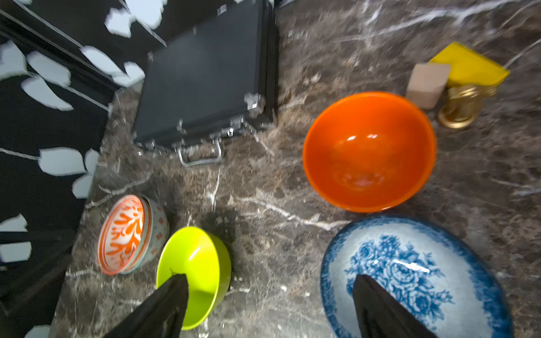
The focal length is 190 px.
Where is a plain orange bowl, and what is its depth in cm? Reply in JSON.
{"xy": [369, 151], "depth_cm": 21.1}
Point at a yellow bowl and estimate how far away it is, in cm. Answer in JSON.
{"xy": [194, 254], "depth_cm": 29.3}
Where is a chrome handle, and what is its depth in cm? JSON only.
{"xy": [217, 141], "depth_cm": 31.9}
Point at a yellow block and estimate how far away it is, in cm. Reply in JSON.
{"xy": [474, 69], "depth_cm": 19.0}
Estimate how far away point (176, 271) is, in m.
0.28
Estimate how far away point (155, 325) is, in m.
0.07
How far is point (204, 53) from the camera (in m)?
0.33
